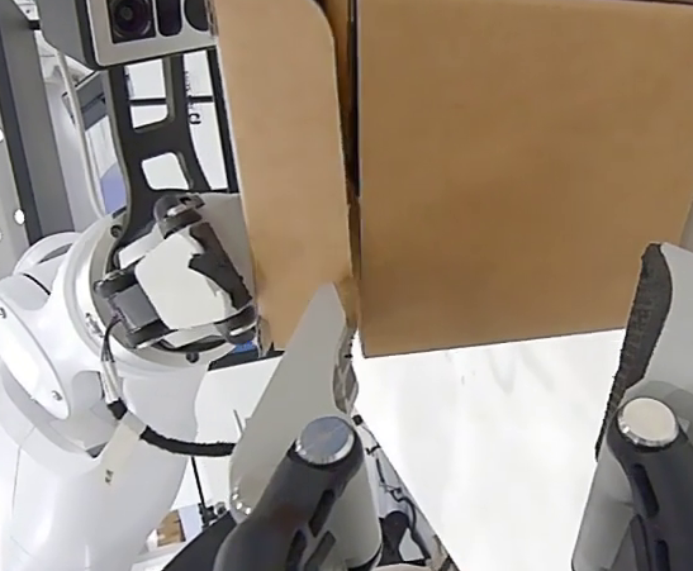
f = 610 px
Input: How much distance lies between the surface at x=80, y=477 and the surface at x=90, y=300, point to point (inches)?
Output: 4.8 in
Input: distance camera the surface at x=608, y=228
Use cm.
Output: 12.8 cm
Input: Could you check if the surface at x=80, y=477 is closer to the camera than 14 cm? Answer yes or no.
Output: No
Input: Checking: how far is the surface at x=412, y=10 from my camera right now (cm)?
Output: 10.1 cm
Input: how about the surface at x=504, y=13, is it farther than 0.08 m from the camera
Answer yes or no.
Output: Yes
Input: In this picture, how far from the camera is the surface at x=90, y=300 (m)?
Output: 0.269 m
